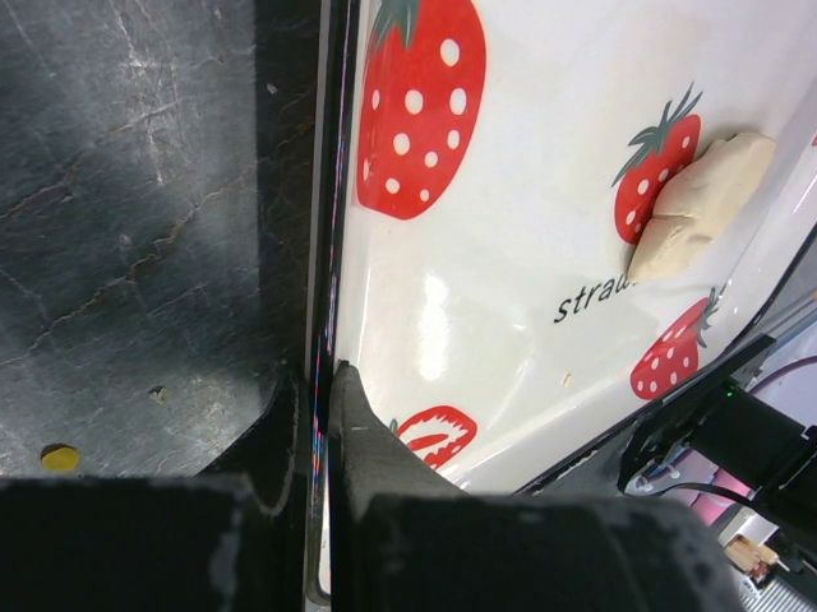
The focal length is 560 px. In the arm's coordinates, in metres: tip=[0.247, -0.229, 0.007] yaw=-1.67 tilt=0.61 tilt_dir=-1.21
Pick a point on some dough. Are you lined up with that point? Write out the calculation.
Dough: at (704, 196)
Going straight down, the gripper lands at: (311, 366)
Offset right in the image ≈ 0.166 m
Offset up in the image ≈ 0.016 m
Image right, in the arm's axes = (cos(yaw), sin(yaw)) = (cos(-1.67), sin(-1.67)) = (-0.099, -0.995)
Image up, in the arm's axes = (-sin(yaw), cos(yaw)) = (0.995, -0.099)
Move = offset right × image right + offset up × image up = 0.166 × (-0.099, -0.995) + 0.016 × (0.995, -0.099) = (-0.001, -0.167) m
Goal = tip + move = (0.247, -0.229) + (-0.001, -0.167) = (0.246, -0.396) m
Distance to move = √((-0.001)² + (-0.167)²) = 0.167 m
Lined up (within 0.02 m)? 0.167 ≥ 0.02, so no
